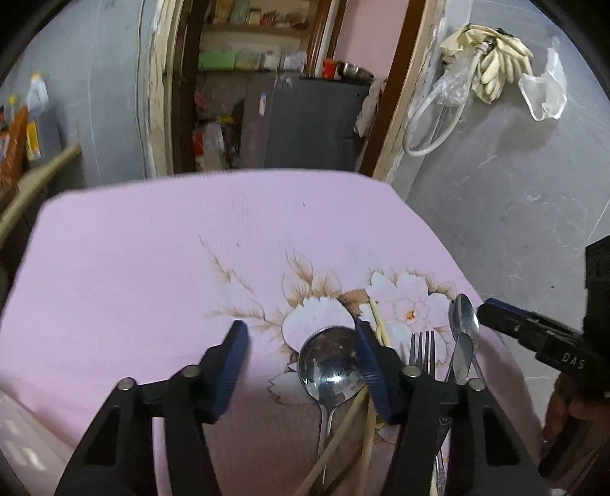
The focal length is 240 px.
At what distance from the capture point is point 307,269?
18.2 centimetres

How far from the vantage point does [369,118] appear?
85.3cm

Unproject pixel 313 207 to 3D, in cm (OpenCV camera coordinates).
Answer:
(1.2, -5.9, 23.5)

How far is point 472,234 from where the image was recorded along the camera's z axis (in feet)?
1.84

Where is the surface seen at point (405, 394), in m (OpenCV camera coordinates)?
(0.036, 0.044, 0.067)

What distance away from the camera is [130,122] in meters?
0.36

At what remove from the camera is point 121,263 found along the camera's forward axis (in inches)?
5.65

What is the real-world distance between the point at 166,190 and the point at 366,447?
0.896 ft

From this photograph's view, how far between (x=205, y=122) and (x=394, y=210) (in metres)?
1.49

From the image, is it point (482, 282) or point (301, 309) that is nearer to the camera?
point (301, 309)

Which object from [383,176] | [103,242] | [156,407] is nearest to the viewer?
[156,407]

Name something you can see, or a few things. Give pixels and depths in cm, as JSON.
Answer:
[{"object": "large spoon", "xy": [330, 363], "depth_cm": 12.0}, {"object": "pink flowered tablecloth", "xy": [153, 248], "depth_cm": 16.1}, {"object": "fork", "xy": [421, 351], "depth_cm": 14.3}, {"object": "grey cabinet", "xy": [313, 122], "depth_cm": 86.1}]

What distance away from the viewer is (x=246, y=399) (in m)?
0.11

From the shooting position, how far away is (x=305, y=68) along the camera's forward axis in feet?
4.05

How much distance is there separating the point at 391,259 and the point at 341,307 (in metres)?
0.08

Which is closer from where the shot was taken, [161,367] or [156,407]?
[156,407]

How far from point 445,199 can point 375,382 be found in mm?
755

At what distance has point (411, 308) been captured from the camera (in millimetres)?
173
